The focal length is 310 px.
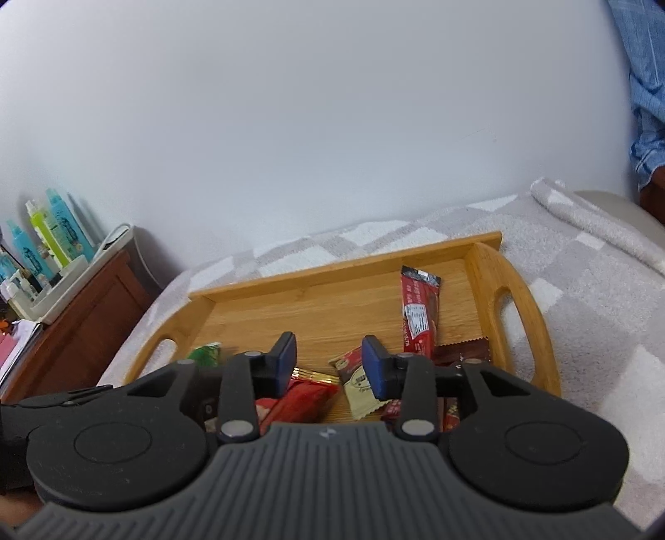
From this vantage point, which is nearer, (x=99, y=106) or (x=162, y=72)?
(x=162, y=72)

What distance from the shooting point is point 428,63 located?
0.335 meters

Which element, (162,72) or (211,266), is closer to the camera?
(162,72)

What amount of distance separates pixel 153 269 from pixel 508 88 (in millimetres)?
807

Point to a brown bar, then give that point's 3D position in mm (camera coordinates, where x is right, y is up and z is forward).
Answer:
(461, 353), at (86, -58, 182)

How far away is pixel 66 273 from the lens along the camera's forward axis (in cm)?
43.4

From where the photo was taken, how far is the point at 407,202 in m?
0.468

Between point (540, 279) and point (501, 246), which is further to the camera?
point (501, 246)

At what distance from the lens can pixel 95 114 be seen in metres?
0.441

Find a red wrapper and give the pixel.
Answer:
[306,399]

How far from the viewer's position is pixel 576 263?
230 mm

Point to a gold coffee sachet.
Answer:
(360, 389)

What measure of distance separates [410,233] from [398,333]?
194 mm

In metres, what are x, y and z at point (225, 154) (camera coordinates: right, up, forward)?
(-0.171, 0.181, 0.469)

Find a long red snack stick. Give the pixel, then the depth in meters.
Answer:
(418, 316), 0.219 meters

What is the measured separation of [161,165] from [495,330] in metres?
0.578

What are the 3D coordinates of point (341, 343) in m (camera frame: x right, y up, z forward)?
(0.010, -0.067, 0.253)

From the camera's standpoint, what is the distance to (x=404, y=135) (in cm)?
40.5

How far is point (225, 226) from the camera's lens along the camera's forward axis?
1.830ft

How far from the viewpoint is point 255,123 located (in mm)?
430

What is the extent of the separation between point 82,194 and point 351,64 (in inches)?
27.12
